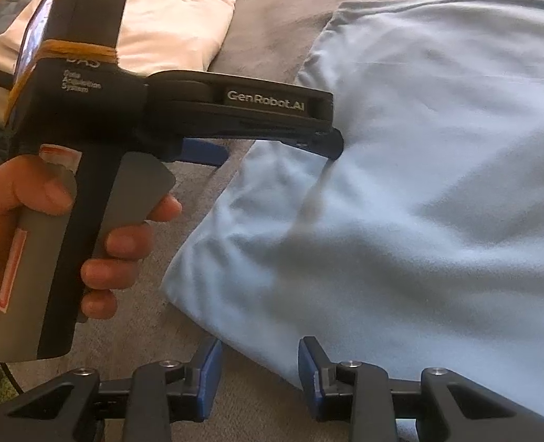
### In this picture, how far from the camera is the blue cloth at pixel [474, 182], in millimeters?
The depth is 166 millimeters.

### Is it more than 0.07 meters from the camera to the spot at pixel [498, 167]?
yep

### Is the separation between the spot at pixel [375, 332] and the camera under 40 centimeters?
yep

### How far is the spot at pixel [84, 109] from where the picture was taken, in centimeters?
About 13.8 centimeters.

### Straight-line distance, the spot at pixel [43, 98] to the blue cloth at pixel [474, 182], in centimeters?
Roughly 18.7 centimeters.

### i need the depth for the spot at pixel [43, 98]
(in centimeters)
About 12.5 centimeters.

